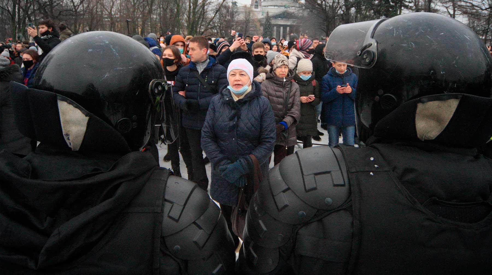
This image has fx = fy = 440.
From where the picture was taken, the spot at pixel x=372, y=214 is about 1.90 m away.
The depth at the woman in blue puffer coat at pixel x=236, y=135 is 3.51 m.
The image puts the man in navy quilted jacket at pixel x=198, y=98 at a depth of 4.37 m.
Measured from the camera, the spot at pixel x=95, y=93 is 2.03 m away.
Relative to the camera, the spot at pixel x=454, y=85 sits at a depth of 2.01 m.
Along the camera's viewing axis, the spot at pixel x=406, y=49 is 2.08 m out.
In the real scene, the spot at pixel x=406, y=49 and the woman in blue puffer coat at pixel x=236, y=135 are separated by 1.70 m, point to point.
